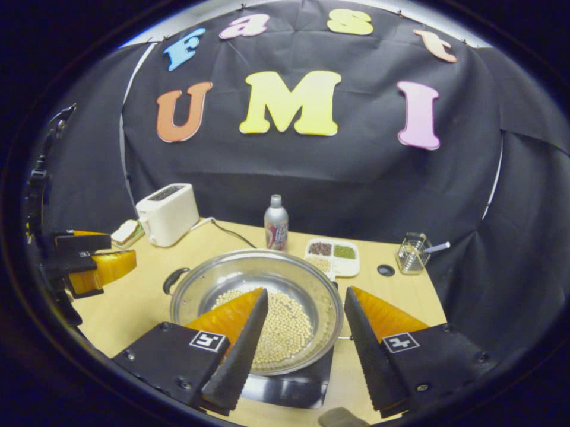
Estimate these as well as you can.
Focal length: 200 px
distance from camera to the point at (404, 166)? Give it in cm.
Roughly 55.3 cm.

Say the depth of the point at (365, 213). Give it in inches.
Roughly 26.4 in.

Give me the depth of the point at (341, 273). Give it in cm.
Roughly 47.6 cm.

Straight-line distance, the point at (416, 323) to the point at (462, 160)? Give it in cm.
Roughly 75.3 cm.

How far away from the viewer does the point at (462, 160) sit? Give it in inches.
Roughly 17.8 in.

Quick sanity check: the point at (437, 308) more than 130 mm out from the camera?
Yes.

